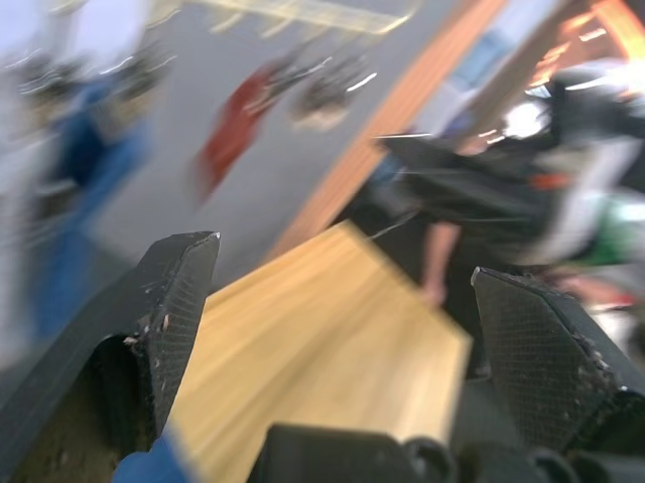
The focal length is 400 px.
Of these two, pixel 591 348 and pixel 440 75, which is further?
pixel 440 75

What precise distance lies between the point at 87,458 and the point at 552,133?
24.6 centimetres

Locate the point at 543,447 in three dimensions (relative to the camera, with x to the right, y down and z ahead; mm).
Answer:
(41, 38, 74)

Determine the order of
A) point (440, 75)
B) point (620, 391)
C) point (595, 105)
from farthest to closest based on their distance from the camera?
point (440, 75) → point (595, 105) → point (620, 391)

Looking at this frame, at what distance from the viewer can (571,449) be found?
67 millimetres

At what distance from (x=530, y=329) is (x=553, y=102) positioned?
0.188 meters

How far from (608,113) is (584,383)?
0.193 m

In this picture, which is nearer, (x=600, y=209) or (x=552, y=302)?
(x=552, y=302)

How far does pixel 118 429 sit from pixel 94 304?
0.071 feet

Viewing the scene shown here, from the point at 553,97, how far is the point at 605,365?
0.202m

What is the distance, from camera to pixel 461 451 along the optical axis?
0.053 metres

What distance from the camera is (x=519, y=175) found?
0.215 metres

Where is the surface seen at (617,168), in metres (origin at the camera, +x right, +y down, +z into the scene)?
(0.155, -0.040, 0.206)

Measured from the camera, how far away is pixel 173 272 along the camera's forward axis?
7.3 cm

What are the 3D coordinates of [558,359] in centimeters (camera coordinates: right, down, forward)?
(4.3, 2.1, 7.2)

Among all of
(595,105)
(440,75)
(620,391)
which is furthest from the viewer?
(440,75)

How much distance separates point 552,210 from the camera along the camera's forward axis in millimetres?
212

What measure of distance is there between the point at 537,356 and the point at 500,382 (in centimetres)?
1.6

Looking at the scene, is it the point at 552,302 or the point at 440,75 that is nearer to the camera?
the point at 552,302

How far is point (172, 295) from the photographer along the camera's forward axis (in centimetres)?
7.0

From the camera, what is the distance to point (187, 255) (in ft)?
0.262

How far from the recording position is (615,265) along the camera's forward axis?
24.7cm

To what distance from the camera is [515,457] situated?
0.052m
